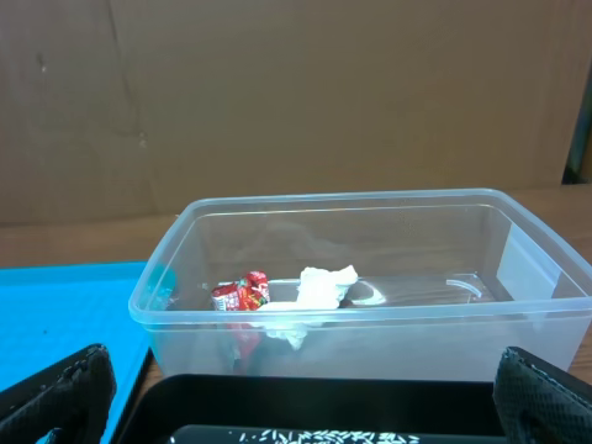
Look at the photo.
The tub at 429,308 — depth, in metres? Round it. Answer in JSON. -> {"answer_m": 0.24}
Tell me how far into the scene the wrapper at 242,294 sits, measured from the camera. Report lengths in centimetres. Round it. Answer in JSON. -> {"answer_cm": 39}
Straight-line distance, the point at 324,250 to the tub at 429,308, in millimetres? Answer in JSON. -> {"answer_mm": 192}
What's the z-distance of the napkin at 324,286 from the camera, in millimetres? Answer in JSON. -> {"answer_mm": 373}
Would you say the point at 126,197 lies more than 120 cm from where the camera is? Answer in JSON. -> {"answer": false}
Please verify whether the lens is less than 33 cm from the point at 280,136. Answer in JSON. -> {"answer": false}
